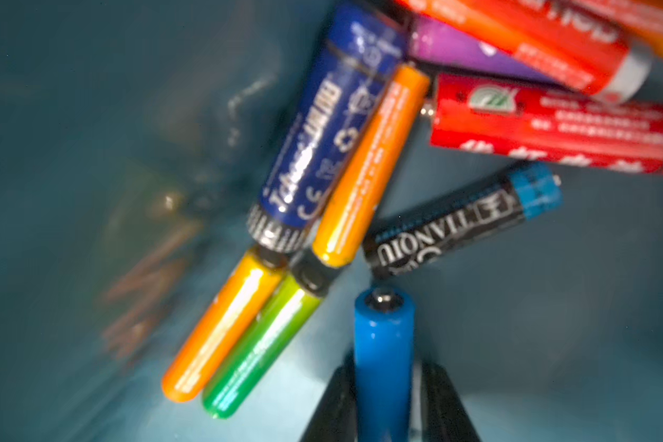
Can you measure the red battery at (500, 116) to the slim green battery at (285, 312)? Report lengths in millimetres. Roughly is fine. -> approx. 61 millimeters
Edge to edge, how wide is the blue battery at (359, 57)? Report lengths in millimetres. Roughly is fine. -> approx. 13 millimeters
Which is nearer to us in this shot, the blue battery at (359, 57) or the slim green battery at (285, 312)? -> the blue battery
